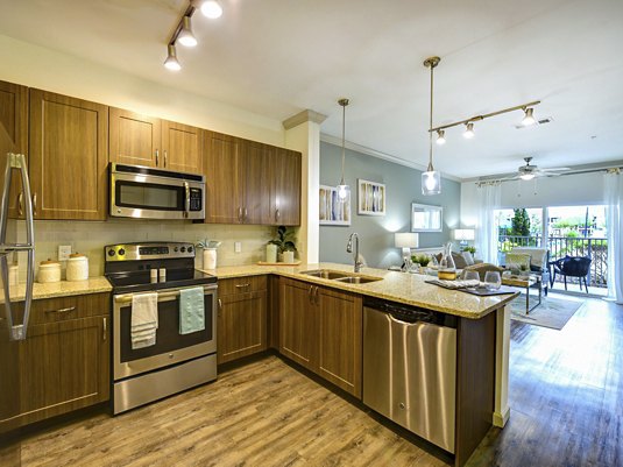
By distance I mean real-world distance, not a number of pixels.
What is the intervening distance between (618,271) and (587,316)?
1867mm

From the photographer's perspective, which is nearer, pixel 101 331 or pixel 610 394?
pixel 101 331

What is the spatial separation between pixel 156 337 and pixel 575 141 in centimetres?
616

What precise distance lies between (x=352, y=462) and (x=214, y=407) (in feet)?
3.51

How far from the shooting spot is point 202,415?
2053mm

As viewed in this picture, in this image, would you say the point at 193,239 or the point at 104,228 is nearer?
the point at 104,228

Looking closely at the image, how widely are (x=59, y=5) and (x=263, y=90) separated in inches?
62.8

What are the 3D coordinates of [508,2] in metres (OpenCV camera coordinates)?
(1.19, -1.40, 1.81)

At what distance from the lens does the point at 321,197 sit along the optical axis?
14.0 feet

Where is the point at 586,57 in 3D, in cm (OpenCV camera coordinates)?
(217, -139, 238)

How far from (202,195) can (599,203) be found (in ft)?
24.7

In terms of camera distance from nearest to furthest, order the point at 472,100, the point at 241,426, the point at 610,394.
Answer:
the point at 241,426 < the point at 610,394 < the point at 472,100

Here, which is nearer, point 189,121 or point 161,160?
point 161,160

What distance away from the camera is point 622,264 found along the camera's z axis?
5.57 m

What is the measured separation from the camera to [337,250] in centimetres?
454

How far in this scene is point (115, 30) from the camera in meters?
2.05

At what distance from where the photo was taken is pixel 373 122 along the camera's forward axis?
3.86m

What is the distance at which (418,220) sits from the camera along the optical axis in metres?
6.30

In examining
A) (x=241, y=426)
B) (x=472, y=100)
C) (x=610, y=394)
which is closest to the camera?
(x=241, y=426)

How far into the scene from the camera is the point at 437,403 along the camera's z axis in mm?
1669

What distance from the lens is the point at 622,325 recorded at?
417 centimetres

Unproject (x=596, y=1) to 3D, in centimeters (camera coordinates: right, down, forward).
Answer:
(171, -139, 181)

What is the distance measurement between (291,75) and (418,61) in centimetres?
108
